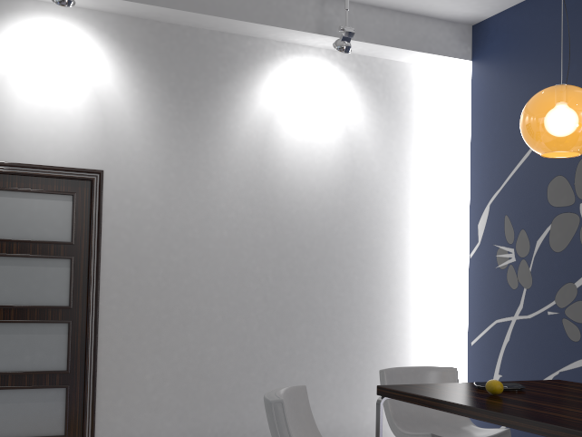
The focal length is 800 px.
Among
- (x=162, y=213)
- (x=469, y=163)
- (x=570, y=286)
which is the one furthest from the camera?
(x=469, y=163)

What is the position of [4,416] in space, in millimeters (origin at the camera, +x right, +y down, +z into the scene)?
(-1937, 1343, 5428)

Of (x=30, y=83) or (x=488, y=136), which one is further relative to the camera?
(x=488, y=136)

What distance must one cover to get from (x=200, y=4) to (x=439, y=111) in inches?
91.2

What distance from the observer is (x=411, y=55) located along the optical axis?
22.0 feet

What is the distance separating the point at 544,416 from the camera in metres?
2.90

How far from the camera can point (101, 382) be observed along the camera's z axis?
567 centimetres

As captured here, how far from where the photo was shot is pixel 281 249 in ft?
20.7

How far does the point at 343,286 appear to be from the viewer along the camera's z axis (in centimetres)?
650

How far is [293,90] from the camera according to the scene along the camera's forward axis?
6.45 meters

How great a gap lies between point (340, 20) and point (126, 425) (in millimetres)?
3453

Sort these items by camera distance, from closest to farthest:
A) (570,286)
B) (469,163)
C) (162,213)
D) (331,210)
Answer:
(570,286)
(162,213)
(331,210)
(469,163)

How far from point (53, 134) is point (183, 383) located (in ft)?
6.60

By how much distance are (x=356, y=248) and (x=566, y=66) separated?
211cm

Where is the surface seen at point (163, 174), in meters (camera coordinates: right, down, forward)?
(-0.94, -0.32, 5.97)

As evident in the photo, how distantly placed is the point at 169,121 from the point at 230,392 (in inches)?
81.7

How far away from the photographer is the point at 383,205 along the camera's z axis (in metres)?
6.71

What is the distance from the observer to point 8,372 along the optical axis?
5.44 m

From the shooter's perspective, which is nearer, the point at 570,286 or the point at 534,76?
the point at 570,286

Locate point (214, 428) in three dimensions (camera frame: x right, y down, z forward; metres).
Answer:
(-0.57, 1.57, 5.97)

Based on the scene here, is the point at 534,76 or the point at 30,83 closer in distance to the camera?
the point at 30,83

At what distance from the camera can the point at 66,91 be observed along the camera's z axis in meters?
5.73

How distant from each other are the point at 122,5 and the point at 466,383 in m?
3.58
